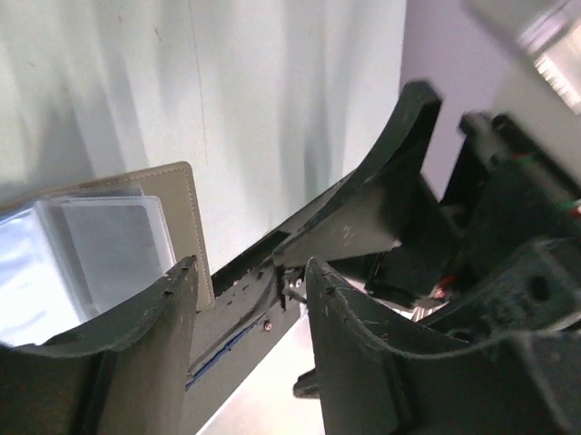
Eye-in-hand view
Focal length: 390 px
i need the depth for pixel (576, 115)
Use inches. around 5.3 inches
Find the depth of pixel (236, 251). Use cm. around 34.3 centimetres
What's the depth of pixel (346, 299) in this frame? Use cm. around 10.2 centimetres
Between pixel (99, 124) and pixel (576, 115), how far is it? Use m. around 0.210 metres
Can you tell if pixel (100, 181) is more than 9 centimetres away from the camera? yes
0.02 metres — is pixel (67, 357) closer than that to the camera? no
